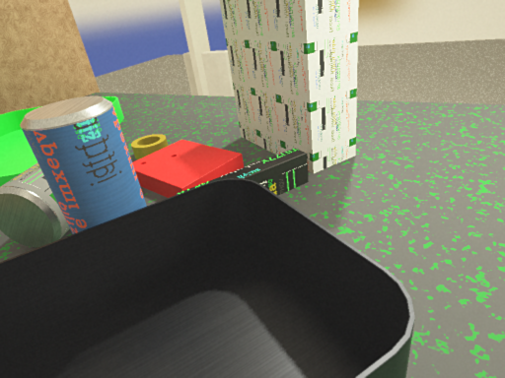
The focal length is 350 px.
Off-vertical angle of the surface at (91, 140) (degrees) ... 0
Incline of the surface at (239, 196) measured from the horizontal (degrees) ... 90
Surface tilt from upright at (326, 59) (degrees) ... 0
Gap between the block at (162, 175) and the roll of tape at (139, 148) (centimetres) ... 2.5
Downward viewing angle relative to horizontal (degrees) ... 30
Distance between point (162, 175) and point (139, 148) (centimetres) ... 11.2
